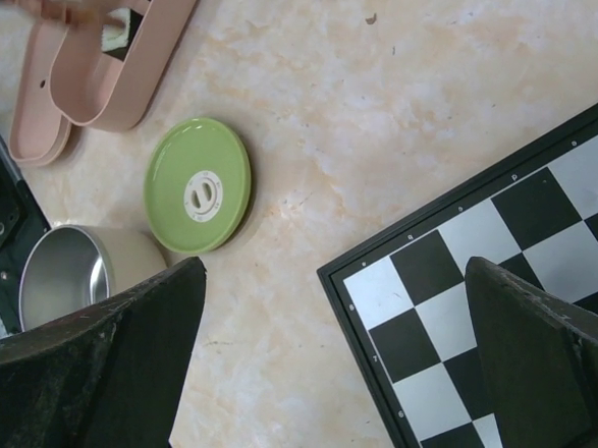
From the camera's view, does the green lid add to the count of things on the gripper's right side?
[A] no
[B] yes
A

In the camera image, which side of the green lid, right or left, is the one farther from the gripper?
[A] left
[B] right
A

